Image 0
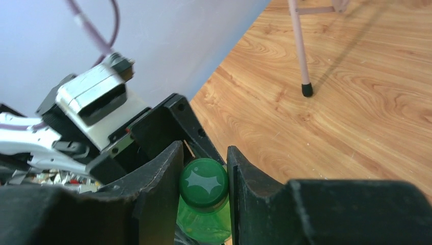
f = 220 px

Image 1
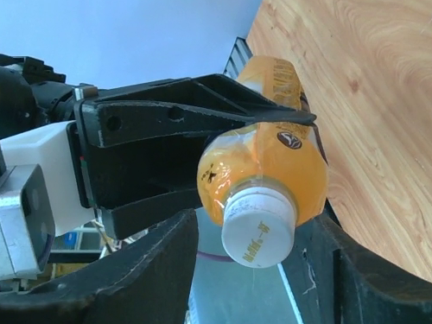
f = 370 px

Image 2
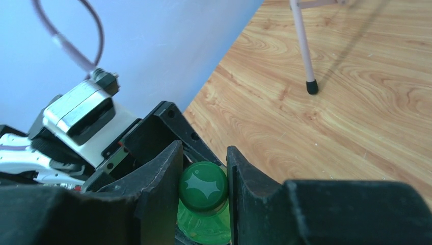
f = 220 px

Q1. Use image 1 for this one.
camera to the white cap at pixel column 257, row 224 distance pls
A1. 145 mm

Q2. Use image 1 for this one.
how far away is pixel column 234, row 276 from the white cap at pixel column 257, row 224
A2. 519 mm

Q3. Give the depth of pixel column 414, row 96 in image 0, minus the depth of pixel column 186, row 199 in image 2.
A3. 180 mm

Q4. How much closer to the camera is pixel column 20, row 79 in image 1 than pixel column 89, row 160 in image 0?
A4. 54 mm

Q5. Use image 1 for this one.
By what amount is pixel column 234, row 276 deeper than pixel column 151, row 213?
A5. 417 mm

